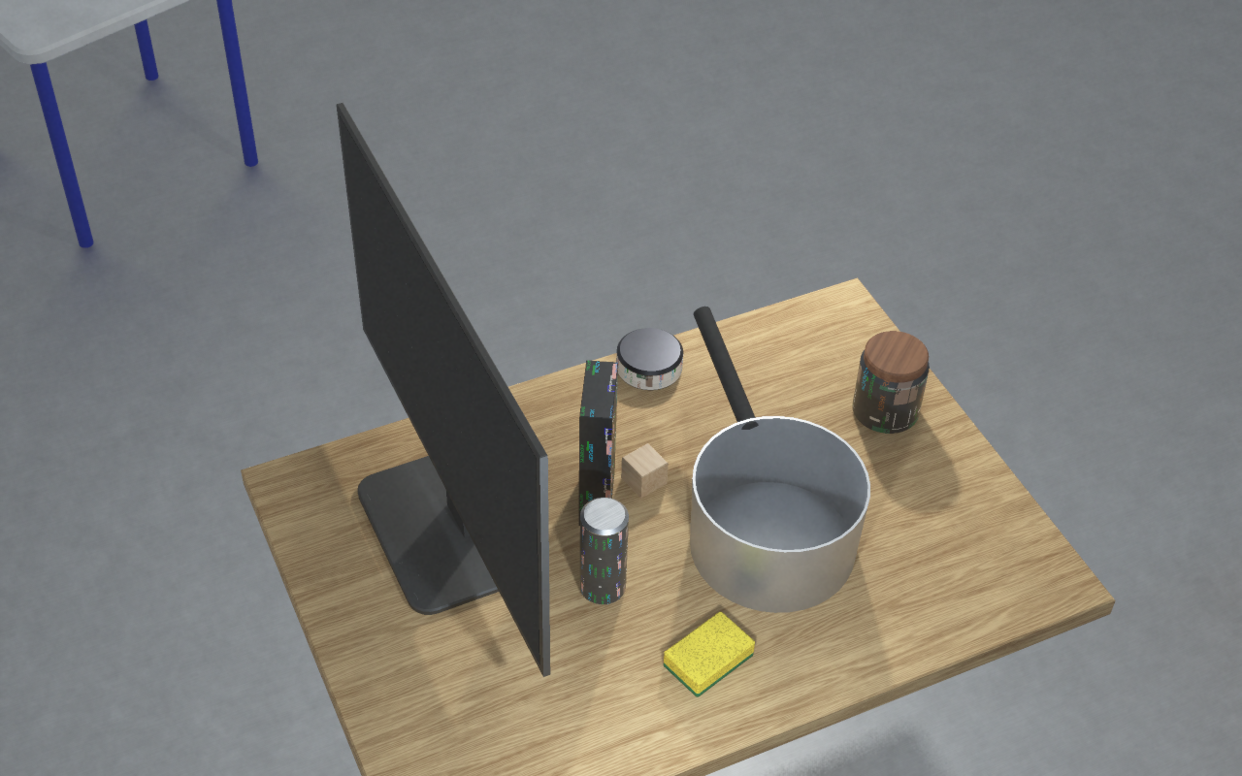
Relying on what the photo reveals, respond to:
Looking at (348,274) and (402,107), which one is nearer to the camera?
(348,274)

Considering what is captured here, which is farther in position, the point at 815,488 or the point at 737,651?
the point at 815,488

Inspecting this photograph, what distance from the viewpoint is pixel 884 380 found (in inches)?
82.36

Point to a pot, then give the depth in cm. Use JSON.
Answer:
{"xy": [773, 502], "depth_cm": 207.0}

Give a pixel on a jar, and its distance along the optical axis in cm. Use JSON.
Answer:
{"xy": [891, 382], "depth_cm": 209.0}

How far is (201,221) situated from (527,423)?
2009 mm

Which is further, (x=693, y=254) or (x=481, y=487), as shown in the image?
(x=693, y=254)

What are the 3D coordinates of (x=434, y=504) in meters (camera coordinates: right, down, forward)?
(-0.221, 0.138, 2.048)

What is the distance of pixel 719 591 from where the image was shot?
6.485ft

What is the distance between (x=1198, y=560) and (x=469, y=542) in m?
1.44

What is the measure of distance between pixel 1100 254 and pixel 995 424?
0.53 meters

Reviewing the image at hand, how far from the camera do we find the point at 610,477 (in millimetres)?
1980

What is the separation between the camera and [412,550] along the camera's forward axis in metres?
2.00

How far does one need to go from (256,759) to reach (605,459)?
953 mm

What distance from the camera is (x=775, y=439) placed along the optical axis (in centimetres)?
204.0

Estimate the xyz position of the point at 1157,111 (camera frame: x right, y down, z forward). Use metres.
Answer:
(1.154, -0.596, 3.732)

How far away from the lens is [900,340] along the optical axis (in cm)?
211.8

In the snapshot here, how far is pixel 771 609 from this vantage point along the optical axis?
1.96 meters

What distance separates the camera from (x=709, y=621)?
192.2 cm
